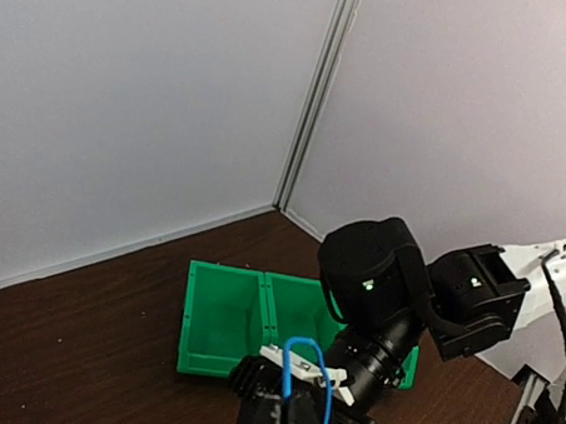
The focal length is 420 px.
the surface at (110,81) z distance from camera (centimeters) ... 57
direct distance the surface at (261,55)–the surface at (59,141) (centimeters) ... 41
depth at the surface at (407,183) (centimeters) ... 86
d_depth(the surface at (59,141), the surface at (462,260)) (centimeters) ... 23
